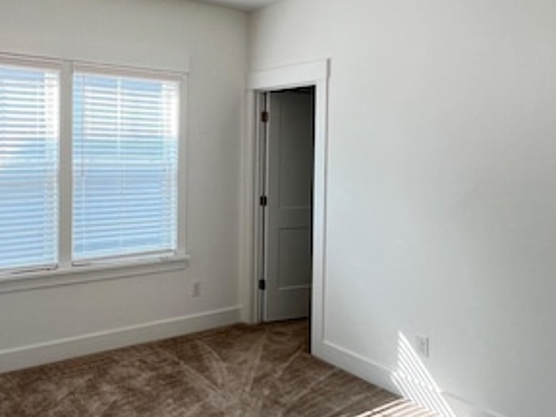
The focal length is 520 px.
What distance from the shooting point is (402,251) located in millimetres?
3609

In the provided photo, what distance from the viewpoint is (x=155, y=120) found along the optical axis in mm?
4042

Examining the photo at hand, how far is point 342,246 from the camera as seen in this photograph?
13.0ft

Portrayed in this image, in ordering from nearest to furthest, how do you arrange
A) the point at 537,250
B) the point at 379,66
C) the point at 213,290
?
the point at 537,250
the point at 379,66
the point at 213,290

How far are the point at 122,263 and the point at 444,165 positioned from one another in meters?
2.30

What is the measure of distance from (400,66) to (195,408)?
2.45 meters

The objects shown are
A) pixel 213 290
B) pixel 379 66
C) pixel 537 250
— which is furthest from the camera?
pixel 213 290

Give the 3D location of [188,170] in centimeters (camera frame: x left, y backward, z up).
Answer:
(76, -426, 32)

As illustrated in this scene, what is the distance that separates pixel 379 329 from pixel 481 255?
89 centimetres

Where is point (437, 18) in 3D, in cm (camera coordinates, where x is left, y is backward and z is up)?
(-90, -330, 114)

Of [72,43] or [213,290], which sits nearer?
[72,43]

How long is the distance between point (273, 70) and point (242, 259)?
1.66m

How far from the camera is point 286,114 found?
4765 mm

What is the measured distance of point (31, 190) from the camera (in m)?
3.36

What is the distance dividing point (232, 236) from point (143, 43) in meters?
1.82

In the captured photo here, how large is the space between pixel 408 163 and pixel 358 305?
3.49 ft

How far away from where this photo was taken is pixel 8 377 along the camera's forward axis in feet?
10.8

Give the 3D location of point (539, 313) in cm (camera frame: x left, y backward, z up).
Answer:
(-125, -304, -50)

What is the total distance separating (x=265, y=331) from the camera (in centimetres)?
466

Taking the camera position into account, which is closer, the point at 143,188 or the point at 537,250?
the point at 537,250

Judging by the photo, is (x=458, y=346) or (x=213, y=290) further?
(x=213, y=290)

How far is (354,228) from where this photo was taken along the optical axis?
3884mm

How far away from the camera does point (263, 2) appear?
428 centimetres
